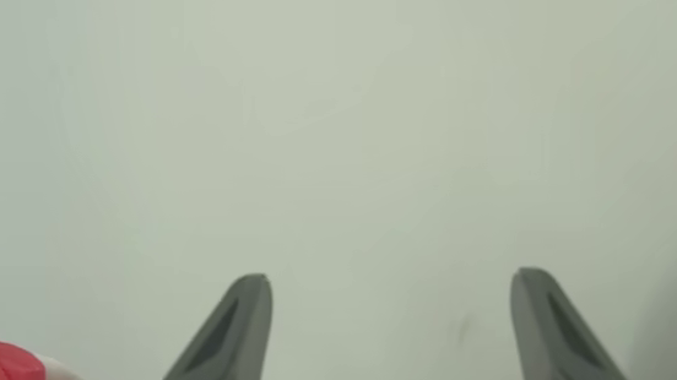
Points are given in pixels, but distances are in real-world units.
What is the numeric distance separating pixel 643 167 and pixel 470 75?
5.76 inches

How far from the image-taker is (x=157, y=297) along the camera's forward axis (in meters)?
0.64

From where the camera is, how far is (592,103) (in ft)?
1.44

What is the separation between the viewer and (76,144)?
573 mm

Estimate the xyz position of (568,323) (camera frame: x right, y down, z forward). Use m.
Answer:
(0.036, 0.021, 0.092)

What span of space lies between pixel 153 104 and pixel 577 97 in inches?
13.33

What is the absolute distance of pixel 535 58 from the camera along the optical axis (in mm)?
435

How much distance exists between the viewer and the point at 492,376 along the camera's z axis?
1.926 feet

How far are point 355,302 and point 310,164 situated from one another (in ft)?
0.48

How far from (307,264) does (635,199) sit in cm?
28.7

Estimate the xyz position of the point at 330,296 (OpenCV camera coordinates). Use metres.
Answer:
(-0.006, 0.103, 0.586)

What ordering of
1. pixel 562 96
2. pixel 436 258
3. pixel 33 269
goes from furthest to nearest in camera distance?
1. pixel 33 269
2. pixel 436 258
3. pixel 562 96

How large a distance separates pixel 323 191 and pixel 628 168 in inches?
9.56

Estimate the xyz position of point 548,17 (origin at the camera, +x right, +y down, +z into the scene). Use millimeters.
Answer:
(142, -115, 421)

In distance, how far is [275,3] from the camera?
1.528ft

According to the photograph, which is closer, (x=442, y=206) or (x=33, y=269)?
(x=442, y=206)

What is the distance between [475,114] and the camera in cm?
46.5

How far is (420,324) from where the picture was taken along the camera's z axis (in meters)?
0.57

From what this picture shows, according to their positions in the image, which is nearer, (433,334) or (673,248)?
(673,248)

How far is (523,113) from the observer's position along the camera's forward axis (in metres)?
0.46

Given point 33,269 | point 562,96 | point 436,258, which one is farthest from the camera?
point 33,269

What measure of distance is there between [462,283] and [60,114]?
390 millimetres

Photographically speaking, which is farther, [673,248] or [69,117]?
[69,117]
